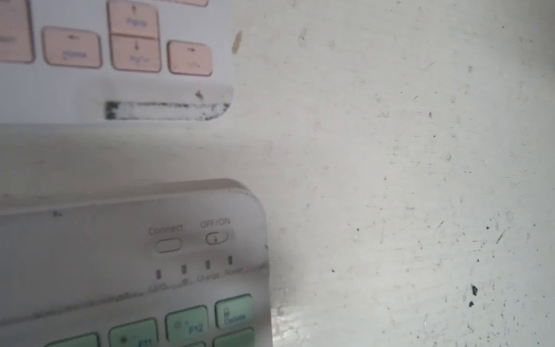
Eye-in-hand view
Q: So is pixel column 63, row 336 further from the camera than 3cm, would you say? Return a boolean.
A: True
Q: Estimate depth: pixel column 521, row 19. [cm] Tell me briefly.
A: Roughly 19.8cm from the viewpoint.
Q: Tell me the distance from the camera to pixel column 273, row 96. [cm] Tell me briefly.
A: About 11.5cm.
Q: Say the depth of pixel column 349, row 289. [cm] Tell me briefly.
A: Around 13.2cm.
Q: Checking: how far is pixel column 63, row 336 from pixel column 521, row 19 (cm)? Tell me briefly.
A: Estimated: 26.8cm.
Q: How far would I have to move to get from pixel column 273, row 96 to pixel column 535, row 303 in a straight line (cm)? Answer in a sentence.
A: I get 22.6cm.
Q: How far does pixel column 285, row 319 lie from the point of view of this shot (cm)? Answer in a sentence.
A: It's about 11.7cm away.
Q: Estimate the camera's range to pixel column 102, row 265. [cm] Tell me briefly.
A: 7.7cm.
